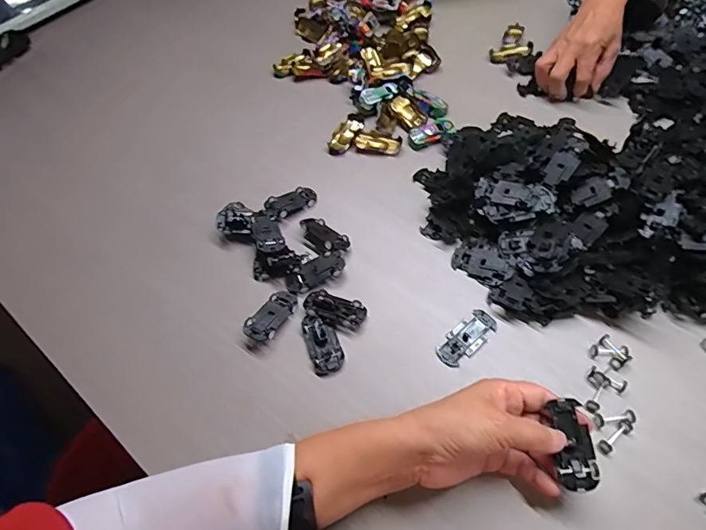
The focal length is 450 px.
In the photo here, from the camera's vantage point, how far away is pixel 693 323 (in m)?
0.419

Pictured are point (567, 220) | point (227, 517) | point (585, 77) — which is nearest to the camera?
point (227, 517)

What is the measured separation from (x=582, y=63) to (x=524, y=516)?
0.534 metres

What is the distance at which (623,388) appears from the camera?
0.384 meters

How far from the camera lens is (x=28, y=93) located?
81.9cm

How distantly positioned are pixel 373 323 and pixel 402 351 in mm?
43

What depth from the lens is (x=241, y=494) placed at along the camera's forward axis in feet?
1.030

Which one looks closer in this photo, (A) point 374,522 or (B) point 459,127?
(A) point 374,522

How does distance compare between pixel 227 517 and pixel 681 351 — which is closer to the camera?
pixel 227 517

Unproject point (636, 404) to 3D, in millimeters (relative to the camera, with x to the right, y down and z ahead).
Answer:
(247, 121, 380)

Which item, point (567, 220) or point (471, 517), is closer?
point (471, 517)

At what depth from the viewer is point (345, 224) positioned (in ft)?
1.724

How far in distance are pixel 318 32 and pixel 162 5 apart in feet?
1.537

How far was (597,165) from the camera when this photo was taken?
0.459m

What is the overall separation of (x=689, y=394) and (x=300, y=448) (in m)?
0.336

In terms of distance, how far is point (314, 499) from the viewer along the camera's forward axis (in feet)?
1.028

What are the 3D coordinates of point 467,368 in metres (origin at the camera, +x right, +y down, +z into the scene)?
(0.108, 0.097, 0.415)

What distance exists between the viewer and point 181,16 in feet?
3.193

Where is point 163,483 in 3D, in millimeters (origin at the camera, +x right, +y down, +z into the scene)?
(-141, 163, 337)

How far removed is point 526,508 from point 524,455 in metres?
0.038

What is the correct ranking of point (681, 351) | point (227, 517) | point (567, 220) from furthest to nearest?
point (567, 220) → point (681, 351) → point (227, 517)

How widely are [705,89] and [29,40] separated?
111.5 centimetres

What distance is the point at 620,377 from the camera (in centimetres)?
39.2
